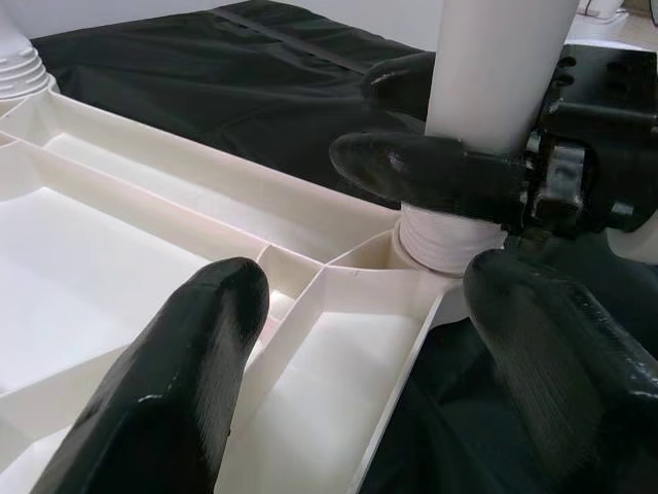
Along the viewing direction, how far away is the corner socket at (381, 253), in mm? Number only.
198
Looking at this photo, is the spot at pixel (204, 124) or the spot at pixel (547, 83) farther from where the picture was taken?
spot at pixel (204, 124)
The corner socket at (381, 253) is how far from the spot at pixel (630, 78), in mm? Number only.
113
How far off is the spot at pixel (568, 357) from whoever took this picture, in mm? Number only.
62
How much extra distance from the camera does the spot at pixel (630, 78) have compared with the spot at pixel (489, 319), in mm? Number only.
26
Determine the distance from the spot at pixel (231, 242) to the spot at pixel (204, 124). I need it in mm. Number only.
180
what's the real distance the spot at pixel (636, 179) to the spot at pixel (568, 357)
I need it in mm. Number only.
74
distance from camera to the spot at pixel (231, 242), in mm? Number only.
202
